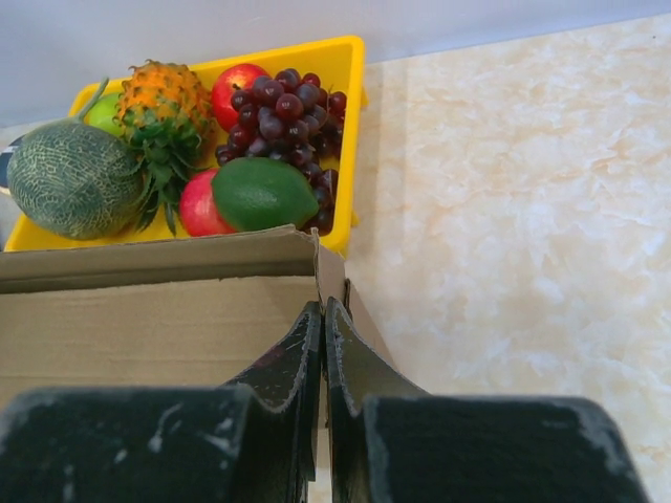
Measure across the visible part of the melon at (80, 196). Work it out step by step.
Real span ≈ 11.8 cm
Edge pixels: (53, 122), (95, 237)
Span in pixels = √((95 - 53)² + (237 - 122)²) = 122 px
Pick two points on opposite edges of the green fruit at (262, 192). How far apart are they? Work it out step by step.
Real span ≈ 7.7 cm
Edge pixels: (213, 196), (312, 190)
Span in pixels = √((312 - 213)² + (196 - 190)²) = 99 px
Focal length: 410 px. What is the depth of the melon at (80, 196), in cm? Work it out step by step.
Distance = focal length × real span / span in pixels = 410 × 11.8 / 122 = 39.7 cm
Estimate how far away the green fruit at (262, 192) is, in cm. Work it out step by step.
Distance = focal length × real span / span in pixels = 410 × 7.7 / 99 = 31.9 cm
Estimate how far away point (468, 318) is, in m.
0.330
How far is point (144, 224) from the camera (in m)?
0.414
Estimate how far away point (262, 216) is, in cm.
31.0
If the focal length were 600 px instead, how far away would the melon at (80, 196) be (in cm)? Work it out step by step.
Distance = focal length × real span / span in pixels = 600 × 11.8 / 122 = 58.0 cm
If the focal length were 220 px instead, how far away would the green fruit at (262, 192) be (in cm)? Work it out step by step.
Distance = focal length × real span / span in pixels = 220 × 7.7 / 99 = 17.1 cm
